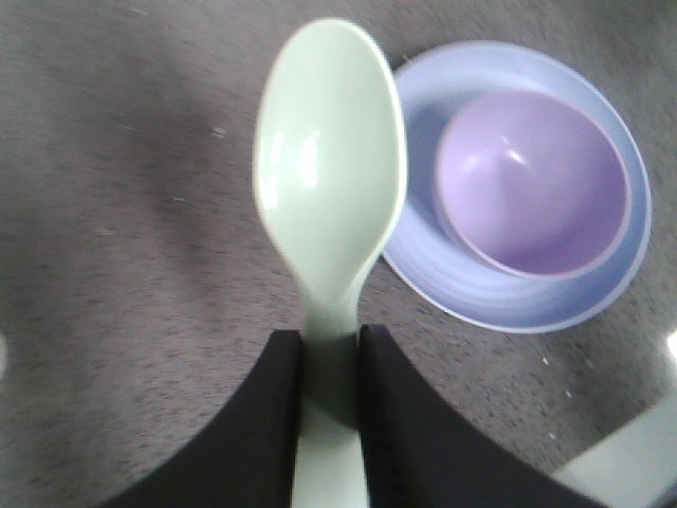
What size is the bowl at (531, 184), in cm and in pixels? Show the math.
Actual span ≈ 13.5 cm
Edge pixels: (435, 184), (628, 184)
Span in the image = 628 − 435 = 193 px
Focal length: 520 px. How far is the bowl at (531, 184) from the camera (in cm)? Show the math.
Distance = focal length × actual span ÷ span in the image = 520 × 13.5 ÷ 193 = 36.4 cm
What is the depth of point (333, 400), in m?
0.110
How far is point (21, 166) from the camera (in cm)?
35.5
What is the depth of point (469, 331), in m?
0.365
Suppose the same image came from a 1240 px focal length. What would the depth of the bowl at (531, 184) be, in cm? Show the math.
Distance = focal length × actual span ÷ span in the image = 1240 × 13.5 ÷ 193 = 86.7 cm
